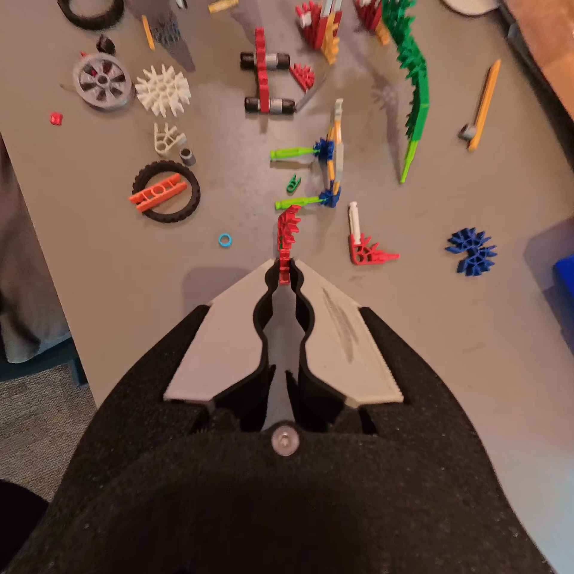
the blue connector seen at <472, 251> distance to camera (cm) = 18.7
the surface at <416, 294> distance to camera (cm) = 18.5
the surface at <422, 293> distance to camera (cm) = 18.5
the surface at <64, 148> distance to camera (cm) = 17.3
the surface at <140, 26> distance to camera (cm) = 18.8
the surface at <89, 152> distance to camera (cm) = 17.5
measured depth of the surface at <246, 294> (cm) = 10.2
